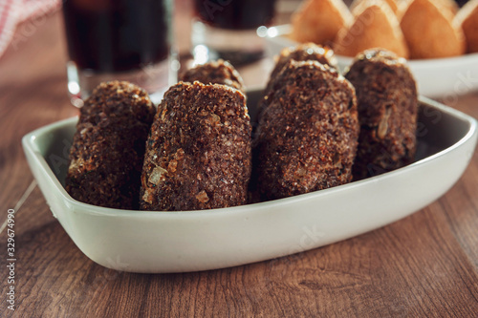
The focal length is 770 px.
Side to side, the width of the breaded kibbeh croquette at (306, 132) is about 5 cm.
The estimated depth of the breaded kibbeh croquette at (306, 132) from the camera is 37 cm.
